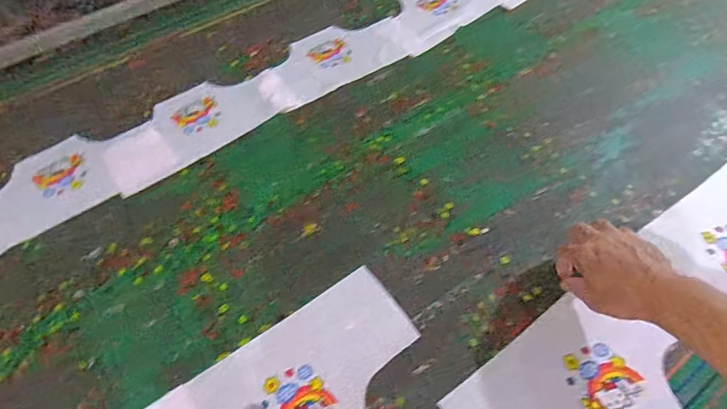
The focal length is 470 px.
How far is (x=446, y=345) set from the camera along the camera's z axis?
1.864 ft

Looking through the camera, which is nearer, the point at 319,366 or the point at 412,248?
the point at 319,366

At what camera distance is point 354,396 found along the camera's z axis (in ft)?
1.778

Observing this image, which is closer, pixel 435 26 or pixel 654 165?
pixel 654 165

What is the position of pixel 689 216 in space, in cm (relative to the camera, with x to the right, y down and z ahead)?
(46.6, 1.7, 65.8)

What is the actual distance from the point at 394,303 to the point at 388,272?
47 millimetres

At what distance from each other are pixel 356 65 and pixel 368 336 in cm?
50.3

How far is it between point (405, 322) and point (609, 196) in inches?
14.19

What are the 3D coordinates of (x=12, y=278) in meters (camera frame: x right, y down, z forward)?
(-0.473, 0.100, 0.641)

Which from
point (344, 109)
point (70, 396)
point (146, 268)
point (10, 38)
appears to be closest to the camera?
point (70, 396)

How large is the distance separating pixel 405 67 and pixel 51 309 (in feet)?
2.163

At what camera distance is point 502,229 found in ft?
2.167

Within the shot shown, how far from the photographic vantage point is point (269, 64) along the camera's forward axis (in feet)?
2.852

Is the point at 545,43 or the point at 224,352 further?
the point at 545,43

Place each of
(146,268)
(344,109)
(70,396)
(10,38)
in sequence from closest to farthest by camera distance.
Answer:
1. (70,396)
2. (146,268)
3. (344,109)
4. (10,38)

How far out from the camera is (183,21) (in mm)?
1316

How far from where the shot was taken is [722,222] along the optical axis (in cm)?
64.7

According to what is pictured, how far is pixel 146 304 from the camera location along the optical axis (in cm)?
61.8

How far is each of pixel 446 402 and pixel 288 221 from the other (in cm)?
32.4

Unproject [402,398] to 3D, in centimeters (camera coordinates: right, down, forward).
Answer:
(4.6, 22.4, 53.8)

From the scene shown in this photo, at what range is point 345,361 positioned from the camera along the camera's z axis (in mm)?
561

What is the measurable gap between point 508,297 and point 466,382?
12.4cm

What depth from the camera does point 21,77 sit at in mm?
940
